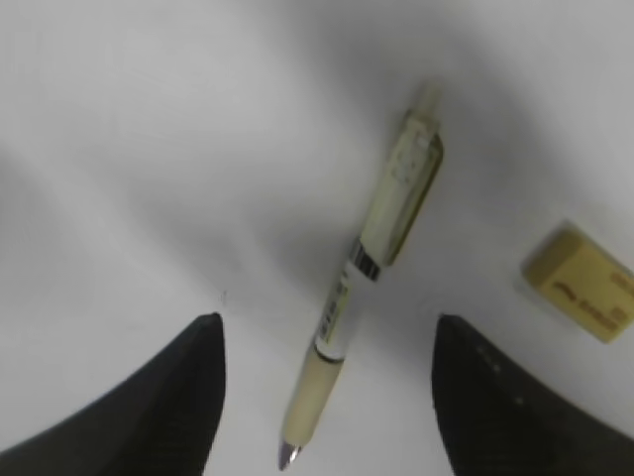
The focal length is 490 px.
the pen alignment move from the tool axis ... 1.5 cm right and 0.6 cm up
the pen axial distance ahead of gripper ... 4.2 cm
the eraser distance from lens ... 15.7 cm
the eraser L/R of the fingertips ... Right
